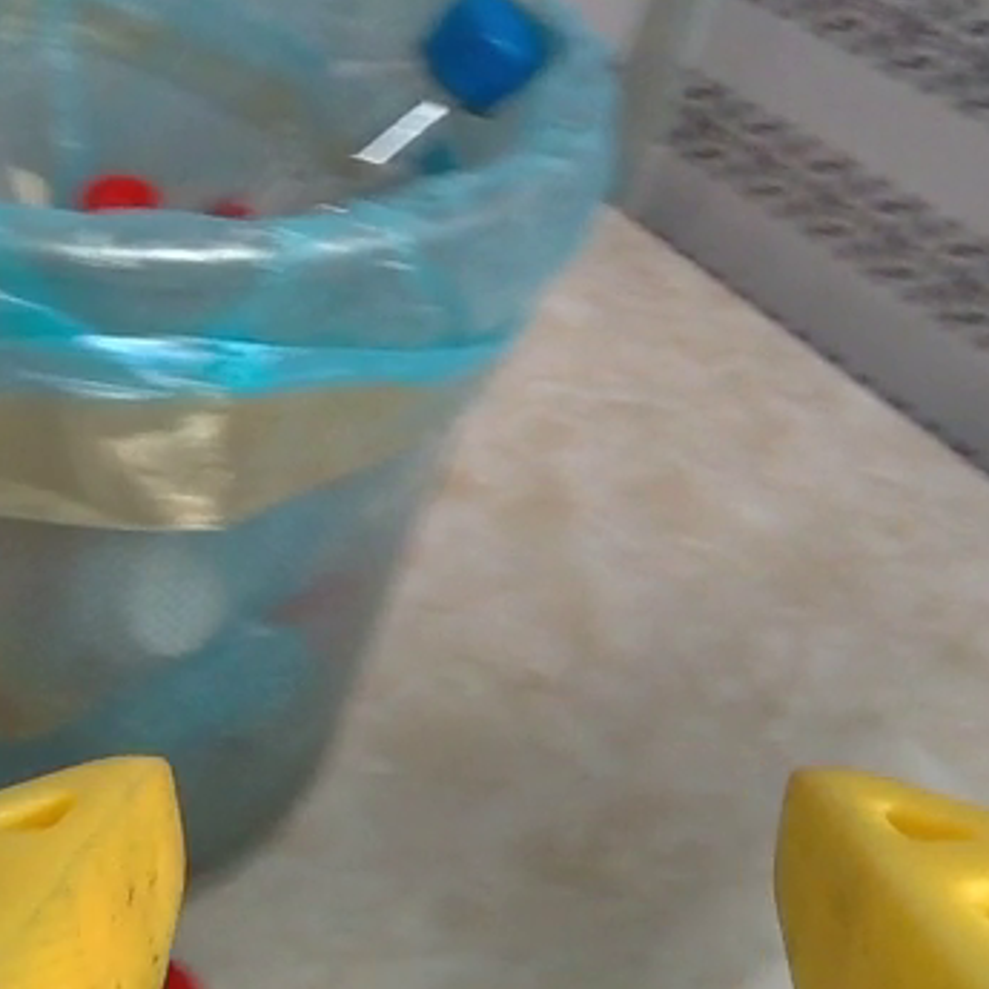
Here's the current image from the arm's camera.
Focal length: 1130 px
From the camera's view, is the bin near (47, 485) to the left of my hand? Yes
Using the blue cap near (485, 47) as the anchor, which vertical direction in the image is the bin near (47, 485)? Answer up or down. Down
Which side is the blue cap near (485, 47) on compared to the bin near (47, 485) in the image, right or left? Right
